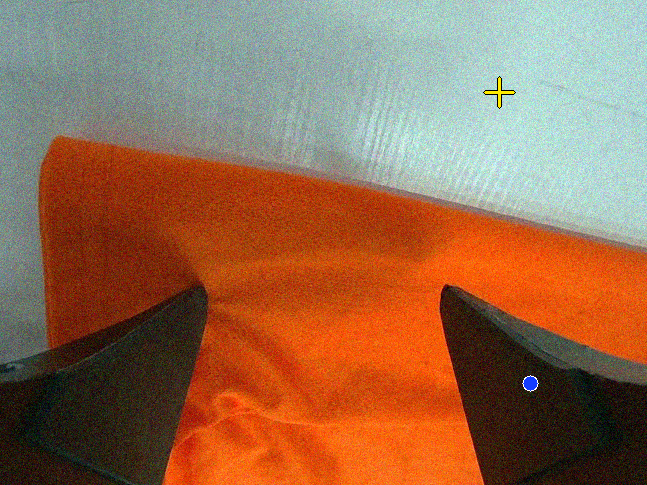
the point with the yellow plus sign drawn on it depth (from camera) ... 5.7 inches
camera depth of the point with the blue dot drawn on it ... 3.3 inches
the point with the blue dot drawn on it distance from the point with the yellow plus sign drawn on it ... 4.3 inches
